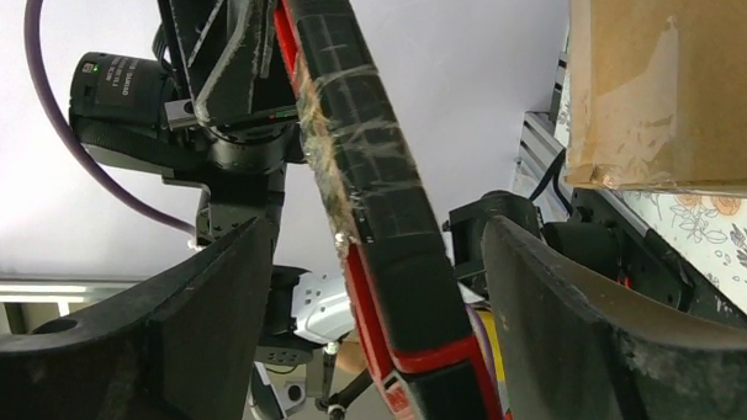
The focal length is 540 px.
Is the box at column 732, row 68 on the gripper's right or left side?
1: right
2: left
1
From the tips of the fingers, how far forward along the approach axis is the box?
1.8 centimetres
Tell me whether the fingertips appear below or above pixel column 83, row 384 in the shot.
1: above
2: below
1
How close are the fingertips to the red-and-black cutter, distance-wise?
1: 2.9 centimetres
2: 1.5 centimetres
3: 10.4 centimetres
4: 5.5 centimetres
4
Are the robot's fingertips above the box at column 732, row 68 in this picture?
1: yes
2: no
2
